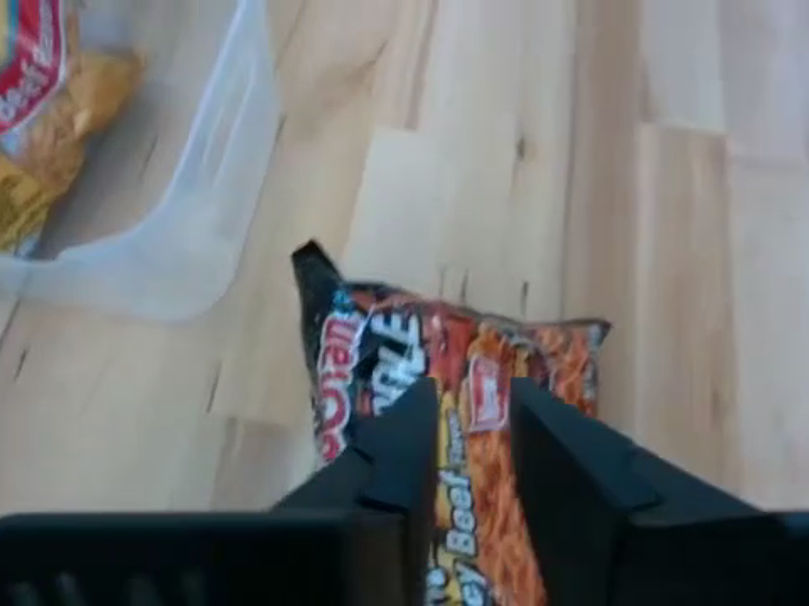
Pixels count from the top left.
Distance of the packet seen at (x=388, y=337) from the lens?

Approximately 17.2 centimeters

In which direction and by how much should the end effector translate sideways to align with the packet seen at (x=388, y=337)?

Left by 2.1 centimeters

